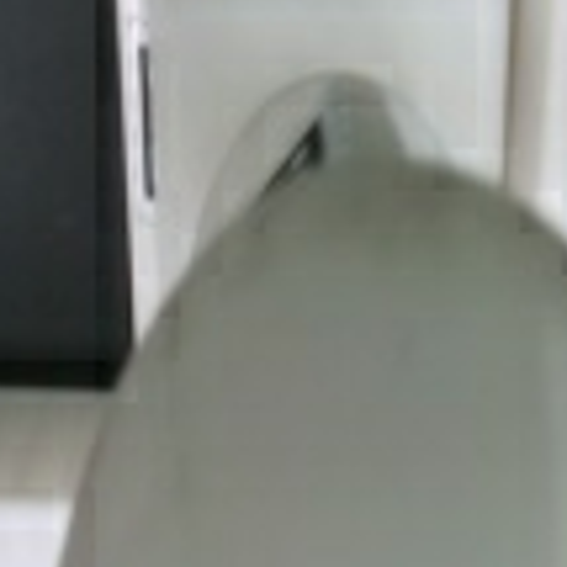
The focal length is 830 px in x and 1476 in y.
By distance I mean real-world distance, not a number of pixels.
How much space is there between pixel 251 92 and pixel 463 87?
3.3 cm

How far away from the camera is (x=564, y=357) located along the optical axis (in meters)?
0.070

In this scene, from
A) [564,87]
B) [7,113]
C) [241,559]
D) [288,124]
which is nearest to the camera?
[241,559]

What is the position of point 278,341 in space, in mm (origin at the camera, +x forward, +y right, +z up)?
(70, 0, -3)

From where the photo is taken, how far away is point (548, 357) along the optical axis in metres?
0.069

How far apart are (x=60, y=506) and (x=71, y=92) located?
5.3 cm

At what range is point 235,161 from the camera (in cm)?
12.9

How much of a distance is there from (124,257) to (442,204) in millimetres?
138

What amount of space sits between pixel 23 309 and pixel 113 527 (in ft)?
0.468

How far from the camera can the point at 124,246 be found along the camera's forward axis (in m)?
0.202

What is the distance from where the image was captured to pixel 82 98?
0.638 feet

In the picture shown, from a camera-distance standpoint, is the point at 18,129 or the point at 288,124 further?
the point at 18,129

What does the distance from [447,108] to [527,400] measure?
0.067m

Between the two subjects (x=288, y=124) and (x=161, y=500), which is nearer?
(x=161, y=500)

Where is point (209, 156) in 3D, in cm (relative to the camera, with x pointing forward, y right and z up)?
(13.2, -1.2, 1.1)

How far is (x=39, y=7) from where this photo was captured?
0.190 meters

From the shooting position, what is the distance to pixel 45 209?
0.659 ft

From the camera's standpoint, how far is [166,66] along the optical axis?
0.129 meters

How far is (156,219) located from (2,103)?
7.7cm

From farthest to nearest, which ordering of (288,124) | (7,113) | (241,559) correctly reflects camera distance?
(7,113)
(288,124)
(241,559)

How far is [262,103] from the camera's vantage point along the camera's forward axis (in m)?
0.131

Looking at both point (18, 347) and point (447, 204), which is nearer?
point (447, 204)

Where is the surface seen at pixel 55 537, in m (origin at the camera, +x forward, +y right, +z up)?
(0.188, -0.050, -0.031)
